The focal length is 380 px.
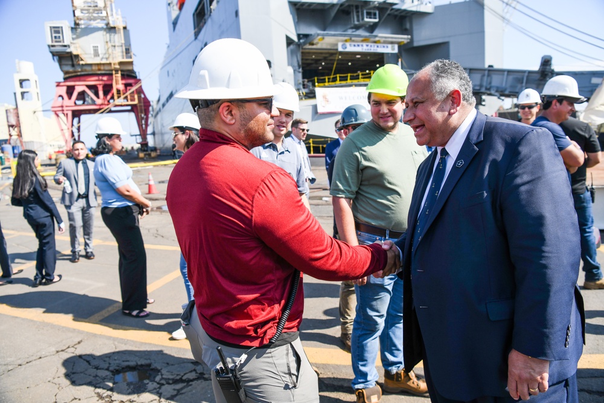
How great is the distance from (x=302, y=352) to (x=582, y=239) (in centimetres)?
412

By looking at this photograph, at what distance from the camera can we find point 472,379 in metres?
1.60

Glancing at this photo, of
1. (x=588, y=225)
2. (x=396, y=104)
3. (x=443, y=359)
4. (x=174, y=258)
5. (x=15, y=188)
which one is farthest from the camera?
(x=174, y=258)

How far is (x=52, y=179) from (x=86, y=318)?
65.7 feet

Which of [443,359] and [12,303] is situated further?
[12,303]

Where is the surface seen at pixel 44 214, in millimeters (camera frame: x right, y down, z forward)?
(-3731, 184, 5527)

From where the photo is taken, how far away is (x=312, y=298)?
4641mm

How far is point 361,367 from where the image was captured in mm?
2646

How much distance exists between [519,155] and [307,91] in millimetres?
24545

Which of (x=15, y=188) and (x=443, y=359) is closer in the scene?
(x=443, y=359)

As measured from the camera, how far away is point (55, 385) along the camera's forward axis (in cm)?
309

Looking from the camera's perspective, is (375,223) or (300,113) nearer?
(375,223)

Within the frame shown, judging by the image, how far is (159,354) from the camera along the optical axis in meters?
3.56

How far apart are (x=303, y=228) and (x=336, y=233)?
9.42ft

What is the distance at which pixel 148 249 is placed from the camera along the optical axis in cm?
707

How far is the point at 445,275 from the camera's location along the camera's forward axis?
5.21 ft

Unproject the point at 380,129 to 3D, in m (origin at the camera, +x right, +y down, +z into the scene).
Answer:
(0.56, -0.51, 2.71)

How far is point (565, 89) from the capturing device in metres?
3.79

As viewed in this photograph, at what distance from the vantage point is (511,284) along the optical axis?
1515mm

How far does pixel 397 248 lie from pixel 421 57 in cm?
3035

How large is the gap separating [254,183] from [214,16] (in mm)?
27593

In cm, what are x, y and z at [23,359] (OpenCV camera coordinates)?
(-258, 147, 353)

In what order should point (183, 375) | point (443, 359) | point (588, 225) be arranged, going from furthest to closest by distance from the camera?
point (588, 225) > point (183, 375) > point (443, 359)
